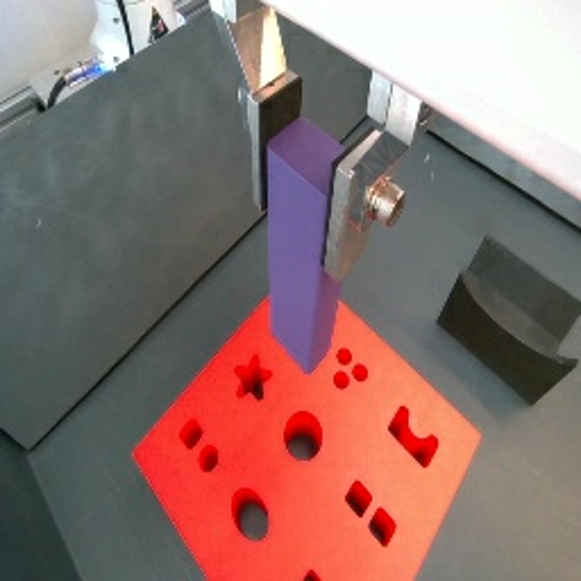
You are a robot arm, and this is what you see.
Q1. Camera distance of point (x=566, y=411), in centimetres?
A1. 38.1 cm

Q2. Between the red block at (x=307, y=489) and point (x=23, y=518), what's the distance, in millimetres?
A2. 255 mm

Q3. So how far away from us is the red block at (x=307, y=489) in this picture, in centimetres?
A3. 30.6 cm

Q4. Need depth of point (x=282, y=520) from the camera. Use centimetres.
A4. 29.6 cm

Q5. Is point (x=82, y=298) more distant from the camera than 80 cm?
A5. No

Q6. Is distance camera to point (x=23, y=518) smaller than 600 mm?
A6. Yes

